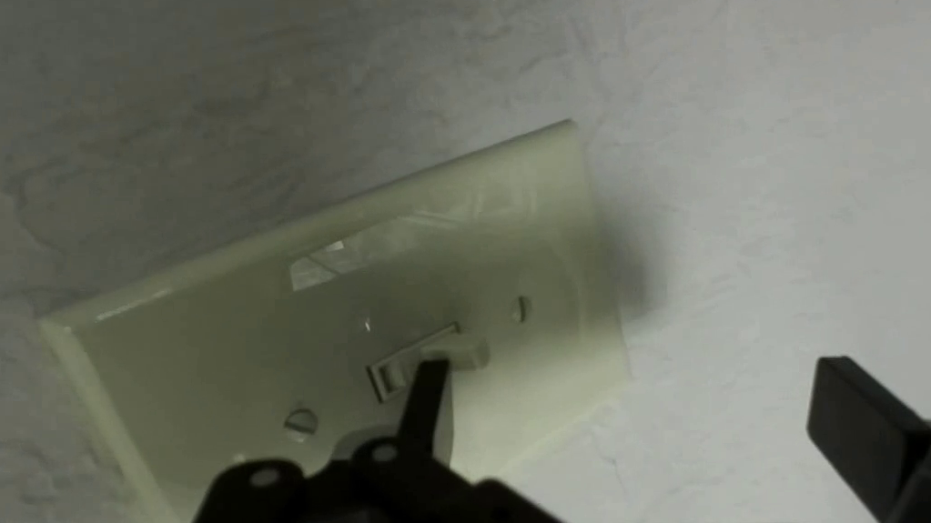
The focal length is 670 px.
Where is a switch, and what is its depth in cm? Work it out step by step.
Position in the image: (399, 328)
Endpoints: (115, 459), (608, 271)
Size in pixels = sqrt((608 - 115)^2 + (459 - 271)^2) = 528 px
True size: about 12.5 cm
Distance = focal length * true size / size in pixels = 670 * 12.5 / 528 = 15.9 cm
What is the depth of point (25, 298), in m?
0.117
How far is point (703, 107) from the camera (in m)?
0.201
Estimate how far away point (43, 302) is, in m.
0.118
